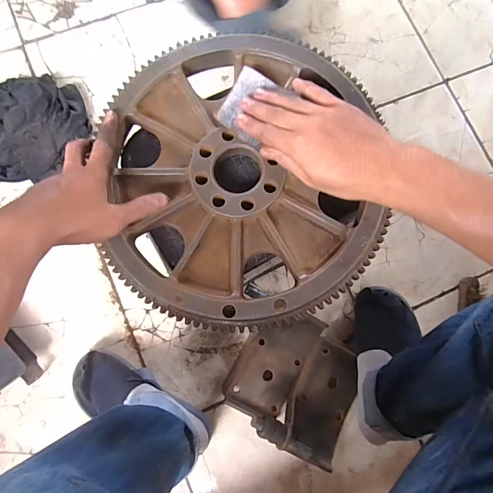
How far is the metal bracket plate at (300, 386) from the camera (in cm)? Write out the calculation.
Edges: (312, 316), (312, 464)
Real size ≈ 25.9 cm
Size in the image = 464 − 316 = 148 px
Focal length ≈ 360 px
Depth = focal length × real size / size in the image = 360 × 25.9 / 148 = 63.0 cm
